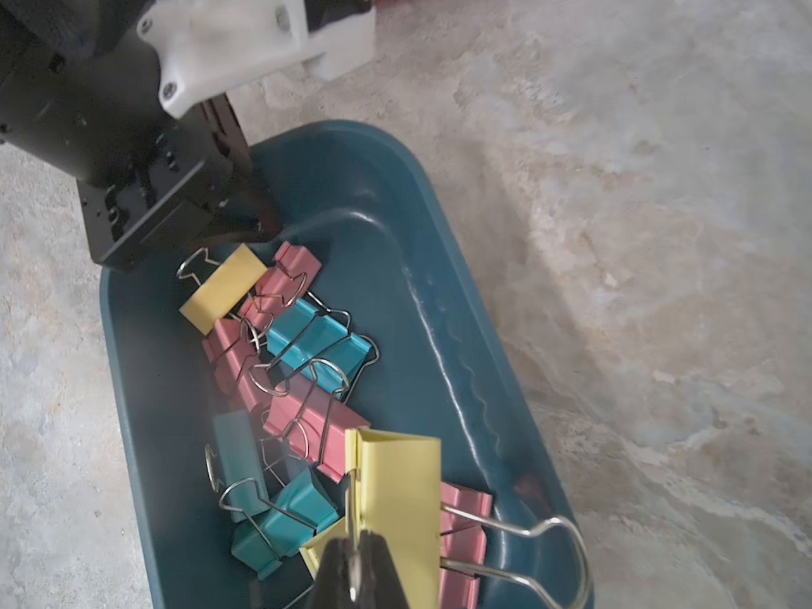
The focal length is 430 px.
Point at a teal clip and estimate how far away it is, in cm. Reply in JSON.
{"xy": [271, 535], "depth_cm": 21.7}
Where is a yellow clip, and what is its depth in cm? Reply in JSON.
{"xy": [216, 295], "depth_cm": 25.2}
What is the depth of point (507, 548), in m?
0.21
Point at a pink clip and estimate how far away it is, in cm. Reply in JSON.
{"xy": [305, 409], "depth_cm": 22.8}
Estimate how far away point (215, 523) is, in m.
0.22
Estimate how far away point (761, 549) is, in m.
0.20
